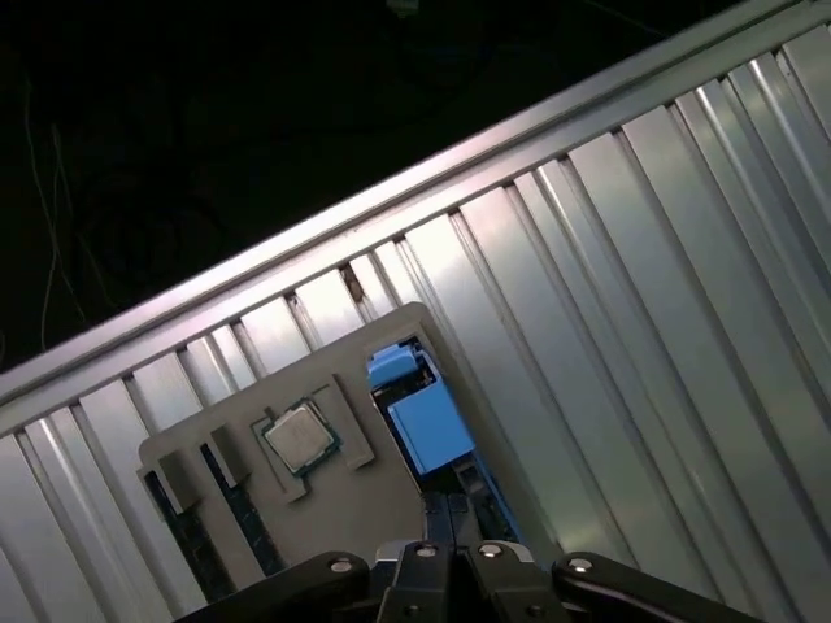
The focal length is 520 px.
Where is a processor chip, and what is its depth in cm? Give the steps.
Position in the image: (299, 435)
Opposite edges: (283, 414), (318, 461)
Span in pixels = √((318 − 283)² + (461 − 414)²) = 59 px
Physical span ≈ 3.5 cm
Distance from the camera = focal length × physical span ÷ span in pixels = 520 × 3.5 ÷ 59 = 30.8 cm
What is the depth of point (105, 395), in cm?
33.1
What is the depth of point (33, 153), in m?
1.14
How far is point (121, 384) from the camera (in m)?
0.33
